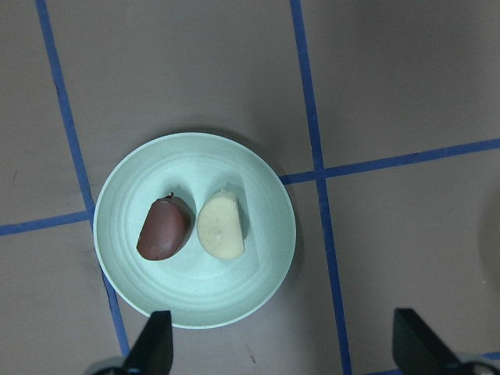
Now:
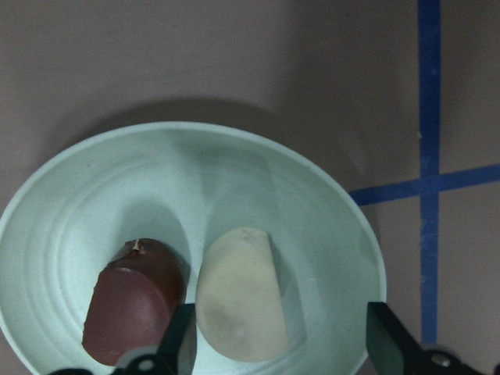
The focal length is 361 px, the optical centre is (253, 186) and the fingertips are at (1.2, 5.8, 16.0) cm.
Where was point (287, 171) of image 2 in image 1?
[245, 161]
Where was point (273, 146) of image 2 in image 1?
[237, 145]
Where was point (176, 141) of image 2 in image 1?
[192, 144]
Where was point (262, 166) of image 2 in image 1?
[234, 159]
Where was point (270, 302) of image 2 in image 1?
[233, 221]
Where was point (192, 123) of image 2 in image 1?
[200, 133]
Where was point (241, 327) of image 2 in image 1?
[218, 234]
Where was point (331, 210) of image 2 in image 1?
[268, 183]
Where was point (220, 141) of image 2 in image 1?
[213, 144]
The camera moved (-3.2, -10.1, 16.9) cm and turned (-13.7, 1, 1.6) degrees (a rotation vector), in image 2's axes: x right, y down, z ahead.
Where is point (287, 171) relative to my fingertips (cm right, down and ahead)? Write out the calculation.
Match in image 1: (245, 161)
Lens distortion: small
Corrected for the turn = (245, 161) rotated by (13.7, -1, -1.6) degrees = (236, 71)
Parallax in y = 71 - 171 = -100 px
Pixels from centre = 71 - 186 = -115 px
Depth = (focal length * move down - pixels from centre * move ahead) / parallax = (361 * (-10.1) - (-115) * 16.9) / (-100) = (-3646.1 - (-1943.5)) / (-100) = -1702.6 / (-100) = 17.0 cm
Right of the camera = (x - centre x) * depth / focal length = (287 - 253) * 17.0 / 361 = 1.6 cm
Down from the camera = (y - centre y) * depth / focal length = (171 - 186) * 17.0 / 361 = -0.7 cm
From the fingertips = (right, down, depth) - fingertips = (1.6, -0.7, 17.0) - (1.2, 5.8, 16.0) = (0.4, -6.5, 1.0) cm
If I closed now, would that point be between the fingertips? no
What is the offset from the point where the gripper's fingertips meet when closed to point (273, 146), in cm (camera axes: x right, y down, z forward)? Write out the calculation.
Match in image 1: (237, 145)
Lens distortion: small
Corrected for the turn = (237, 145) rotated by (13.7, -1, -1.6) degrees = (227, 54)
Parallax in y = 54 - 146 = -92 px
Pixels from centre = 54 - 186 = -132 px
Depth = (focal length * move down - pixels from centre * move ahead) / parallax = (361 * (-10.1) - (-132) * 16.9) / (-92) = (-3646.1 - (-2230.8)) / (-92) = -1415.3 / (-92) = 15.4 cm
Right of the camera = (x - centre x) * depth / focal length = (273 - 253) * 15.4 / 361 = 0.9 cm
Down from the camera = (y - centre y) * depth / focal length = (146 - 186) * 15.4 / 361 = -1.7 cm
From the fingertips = (right, down, depth) - fingertips = (0.9, -1.7, 15.4) - (1.2, 5.8, 16.0) = (-0.3, -7.5, -0.6) cm
If I closed now, would that point be between the fingertips? no
